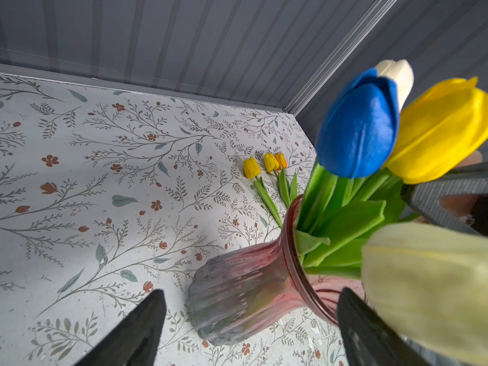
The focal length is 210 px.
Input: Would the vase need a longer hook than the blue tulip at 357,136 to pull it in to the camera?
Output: yes
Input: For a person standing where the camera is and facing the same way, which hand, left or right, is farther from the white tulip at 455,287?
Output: left
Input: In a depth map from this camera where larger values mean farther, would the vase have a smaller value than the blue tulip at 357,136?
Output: no
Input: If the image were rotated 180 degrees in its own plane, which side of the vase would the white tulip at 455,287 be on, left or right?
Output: left
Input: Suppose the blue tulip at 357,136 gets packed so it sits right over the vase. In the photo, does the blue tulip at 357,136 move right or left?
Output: left
